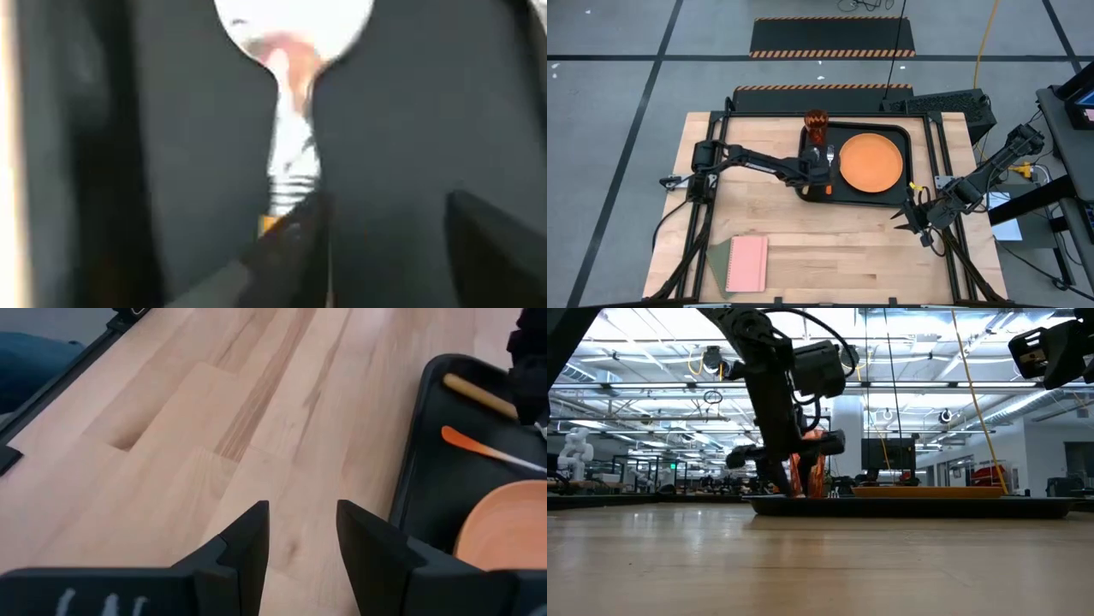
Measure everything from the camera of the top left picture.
The spot at [154, 29] lies at roughly 5 in from the camera.
In the real scene, the spot at [69, 305] and the spot at [377, 144] are separated by 3 in, point to point.
The spot at [106, 177] appears at a camera distance of 5 in.
Seen from the camera, the spot at [490, 4] lies at a depth of 5 in.
The estimated depth of the spot at [389, 290] from the camera is 5 in.
The camera sees the spot at [69, 305] at a depth of 5 in.
The distance between the lens and the spot at [452, 144] is 5 in.
